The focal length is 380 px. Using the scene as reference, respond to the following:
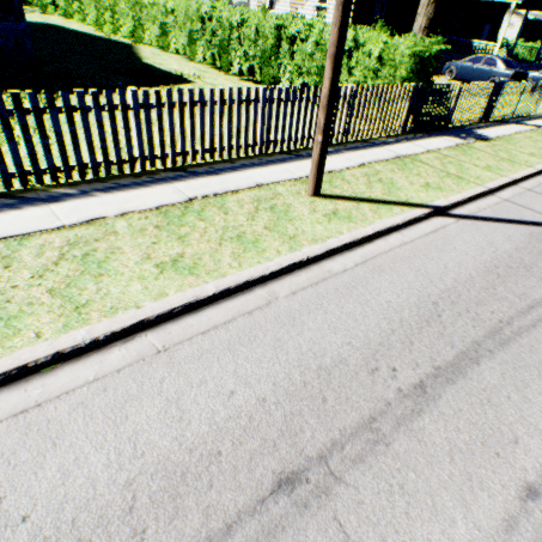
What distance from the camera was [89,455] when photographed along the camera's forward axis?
8.59ft

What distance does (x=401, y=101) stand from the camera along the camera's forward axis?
1028cm

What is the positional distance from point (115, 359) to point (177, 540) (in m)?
1.62

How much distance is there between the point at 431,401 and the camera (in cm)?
319

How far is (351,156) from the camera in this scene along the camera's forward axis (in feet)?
28.1

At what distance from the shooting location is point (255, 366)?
11.1 feet

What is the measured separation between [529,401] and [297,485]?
2.31m

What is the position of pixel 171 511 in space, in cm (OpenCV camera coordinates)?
(-62, 151, 234)

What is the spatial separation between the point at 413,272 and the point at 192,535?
394cm

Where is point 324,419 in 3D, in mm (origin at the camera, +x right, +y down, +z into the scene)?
(436, 1196, 2971)

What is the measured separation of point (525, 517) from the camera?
241cm

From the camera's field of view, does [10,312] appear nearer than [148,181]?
Yes

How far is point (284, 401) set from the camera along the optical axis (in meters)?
3.09

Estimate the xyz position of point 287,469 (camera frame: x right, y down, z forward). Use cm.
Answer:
(12, 141, 261)

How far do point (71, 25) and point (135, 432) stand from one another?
97.2 feet

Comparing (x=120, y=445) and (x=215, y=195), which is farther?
(x=215, y=195)

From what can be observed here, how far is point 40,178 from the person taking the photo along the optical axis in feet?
19.3

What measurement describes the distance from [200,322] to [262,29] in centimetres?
1331

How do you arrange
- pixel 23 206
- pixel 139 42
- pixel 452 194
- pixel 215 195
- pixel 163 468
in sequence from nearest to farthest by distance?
pixel 163 468 → pixel 23 206 → pixel 215 195 → pixel 452 194 → pixel 139 42

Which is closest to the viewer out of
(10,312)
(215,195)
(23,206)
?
(10,312)

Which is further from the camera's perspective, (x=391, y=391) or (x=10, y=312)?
(x=10, y=312)

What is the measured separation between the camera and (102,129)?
6091mm

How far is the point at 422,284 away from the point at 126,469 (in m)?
3.82
